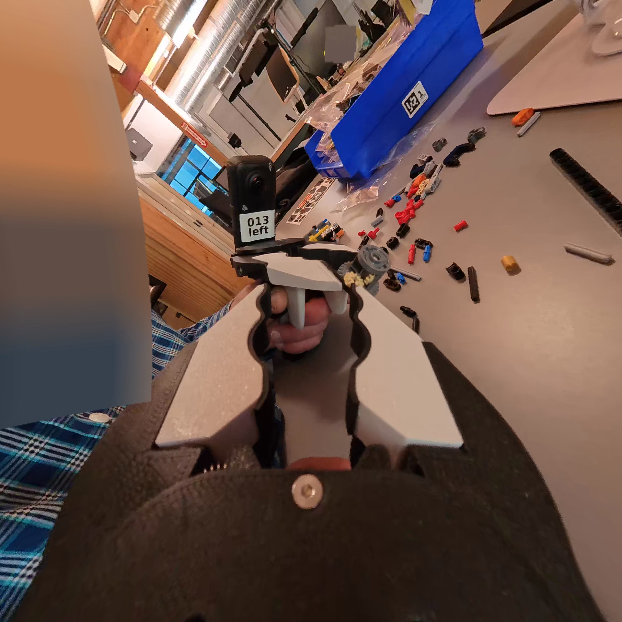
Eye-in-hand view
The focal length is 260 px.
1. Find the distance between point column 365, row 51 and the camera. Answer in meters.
4.088 m.
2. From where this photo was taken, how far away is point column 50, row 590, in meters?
0.041 m.
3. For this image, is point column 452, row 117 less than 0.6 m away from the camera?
Yes.
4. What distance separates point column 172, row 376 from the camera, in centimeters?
7.8 cm.
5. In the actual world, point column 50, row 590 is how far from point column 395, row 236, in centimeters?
32.3 cm.
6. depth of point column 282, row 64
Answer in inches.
74.1 in.
